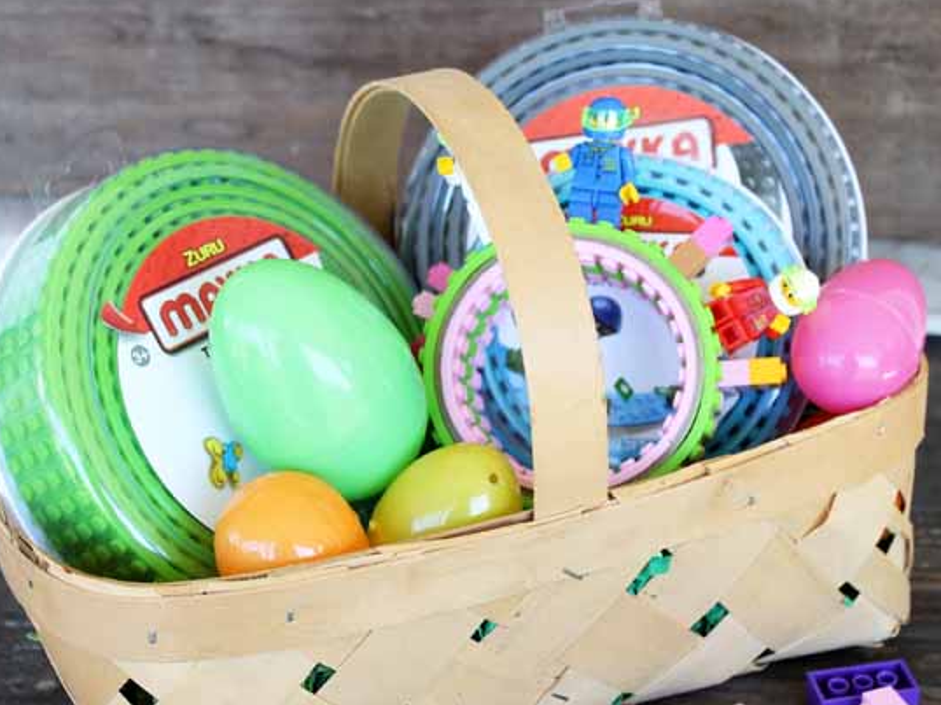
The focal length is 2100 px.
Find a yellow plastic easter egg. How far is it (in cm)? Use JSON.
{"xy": [446, 494], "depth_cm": 61.6}
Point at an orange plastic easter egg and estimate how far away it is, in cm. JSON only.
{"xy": [284, 523], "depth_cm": 59.6}
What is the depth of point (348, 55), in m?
0.881
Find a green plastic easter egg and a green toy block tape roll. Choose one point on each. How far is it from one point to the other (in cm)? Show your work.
Green plastic easter egg: at (315, 376), depth ≈ 61.8 cm
Green toy block tape roll: at (83, 364), depth ≈ 63.1 cm
Difference in the image plane ≈ 7.1 cm
Depth difference = 63.1 - 61.8 = 1.3 cm
Straight-line distance = √(difference in the image plane² + depth difference²) = √(7.1² + 1.3²) = 7.2 cm
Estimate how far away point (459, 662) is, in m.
0.609
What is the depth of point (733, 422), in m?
0.683
